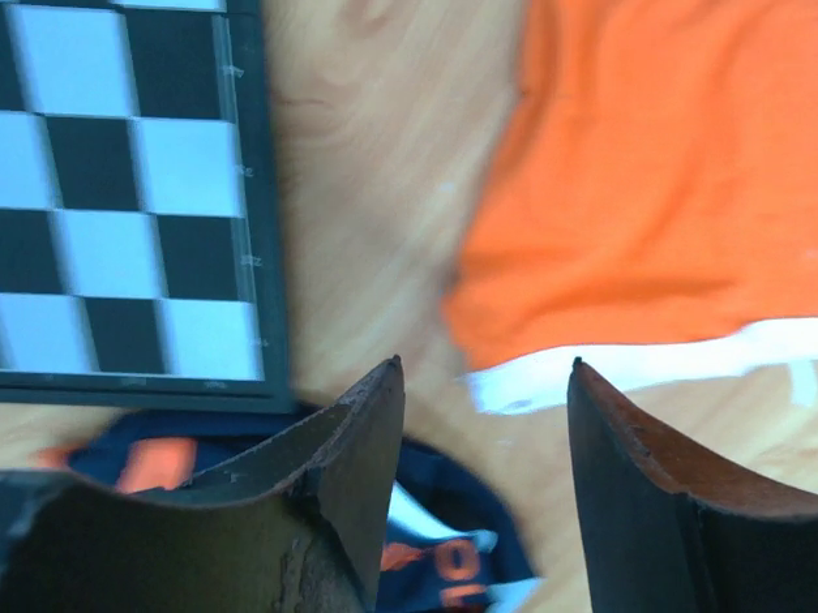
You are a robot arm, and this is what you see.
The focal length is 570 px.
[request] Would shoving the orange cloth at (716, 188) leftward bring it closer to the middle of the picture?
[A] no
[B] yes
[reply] [B]
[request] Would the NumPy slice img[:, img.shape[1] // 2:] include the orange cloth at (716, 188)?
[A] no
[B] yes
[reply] [B]
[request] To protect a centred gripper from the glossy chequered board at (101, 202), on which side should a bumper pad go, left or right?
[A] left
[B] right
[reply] [A]
